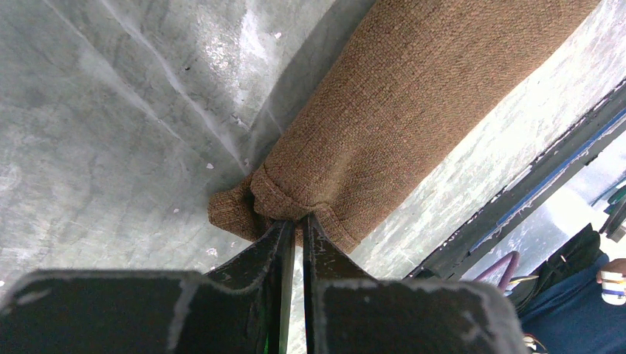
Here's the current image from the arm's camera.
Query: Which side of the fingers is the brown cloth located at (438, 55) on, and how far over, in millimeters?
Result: right: 48 millimeters
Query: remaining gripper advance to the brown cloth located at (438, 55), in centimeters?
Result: 1.8 centimeters
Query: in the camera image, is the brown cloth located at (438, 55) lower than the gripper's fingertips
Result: no
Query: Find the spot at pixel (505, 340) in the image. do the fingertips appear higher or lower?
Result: higher
